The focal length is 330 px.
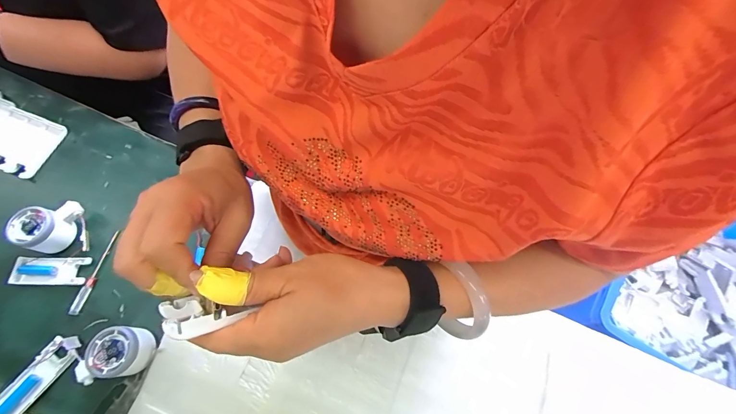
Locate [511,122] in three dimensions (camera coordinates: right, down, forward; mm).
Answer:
(69, -41, 158)

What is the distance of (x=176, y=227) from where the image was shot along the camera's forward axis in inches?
7.66

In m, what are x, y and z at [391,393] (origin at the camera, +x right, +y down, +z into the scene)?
(0.031, 0.244, 0.431)

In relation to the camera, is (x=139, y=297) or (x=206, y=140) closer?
(x=206, y=140)

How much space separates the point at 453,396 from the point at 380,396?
9.7cm

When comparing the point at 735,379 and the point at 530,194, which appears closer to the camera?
the point at 530,194

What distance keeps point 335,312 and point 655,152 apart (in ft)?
0.583

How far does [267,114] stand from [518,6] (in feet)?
0.488

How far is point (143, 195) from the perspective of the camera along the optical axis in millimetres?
216

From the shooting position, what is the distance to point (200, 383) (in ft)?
1.395

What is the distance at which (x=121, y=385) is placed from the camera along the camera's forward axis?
0.432 metres

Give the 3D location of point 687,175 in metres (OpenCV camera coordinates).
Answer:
(0.137, -0.013, 0.141)

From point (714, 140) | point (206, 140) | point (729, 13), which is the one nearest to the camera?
point (729, 13)

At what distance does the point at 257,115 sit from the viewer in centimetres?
21.1

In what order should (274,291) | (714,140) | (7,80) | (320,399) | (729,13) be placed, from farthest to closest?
(7,80) > (320,399) > (274,291) > (714,140) > (729,13)

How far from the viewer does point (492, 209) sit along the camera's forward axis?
0.627 ft

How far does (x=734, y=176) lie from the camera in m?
0.130

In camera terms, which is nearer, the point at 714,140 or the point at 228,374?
the point at 714,140

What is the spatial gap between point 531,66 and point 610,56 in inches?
1.06

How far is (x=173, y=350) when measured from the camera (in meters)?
0.436

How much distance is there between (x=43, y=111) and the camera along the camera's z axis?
1.899 ft

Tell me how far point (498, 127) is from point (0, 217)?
0.738 meters

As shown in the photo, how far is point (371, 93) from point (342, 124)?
3.7 cm
